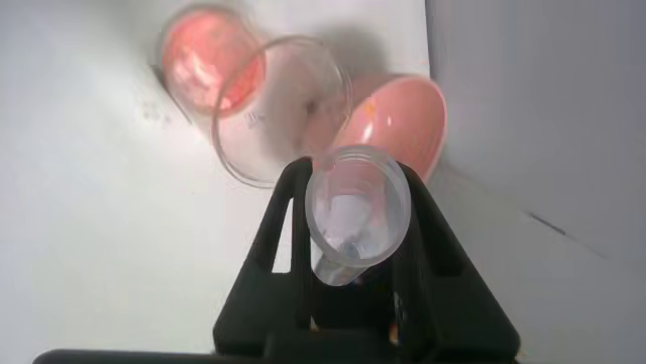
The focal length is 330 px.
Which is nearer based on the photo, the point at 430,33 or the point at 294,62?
the point at 294,62

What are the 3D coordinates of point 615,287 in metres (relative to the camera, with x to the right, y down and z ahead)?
(0.331, 0.114, 0.364)

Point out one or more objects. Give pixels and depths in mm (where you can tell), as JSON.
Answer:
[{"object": "beaker", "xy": [283, 111]}, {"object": "clear test tube", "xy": [359, 206]}, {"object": "pink bowl", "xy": [393, 115], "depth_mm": 333}]

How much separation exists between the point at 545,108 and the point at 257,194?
0.277m

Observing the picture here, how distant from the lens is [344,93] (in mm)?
268

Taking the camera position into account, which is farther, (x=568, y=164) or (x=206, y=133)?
(x=568, y=164)

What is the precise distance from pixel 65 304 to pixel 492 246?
52.8 cm

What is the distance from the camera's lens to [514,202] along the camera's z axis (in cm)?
41.9

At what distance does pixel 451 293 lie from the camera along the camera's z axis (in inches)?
2.86

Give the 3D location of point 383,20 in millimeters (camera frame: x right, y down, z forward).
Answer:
(58, -154, 306)

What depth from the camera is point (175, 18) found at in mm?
208

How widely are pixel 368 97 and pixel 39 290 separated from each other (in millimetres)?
281

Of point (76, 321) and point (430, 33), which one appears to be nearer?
point (76, 321)

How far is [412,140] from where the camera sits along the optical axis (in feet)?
1.119

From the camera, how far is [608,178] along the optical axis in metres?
0.289

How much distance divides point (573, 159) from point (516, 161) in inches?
2.58

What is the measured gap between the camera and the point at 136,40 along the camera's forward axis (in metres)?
0.202

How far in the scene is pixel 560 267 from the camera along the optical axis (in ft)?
1.350
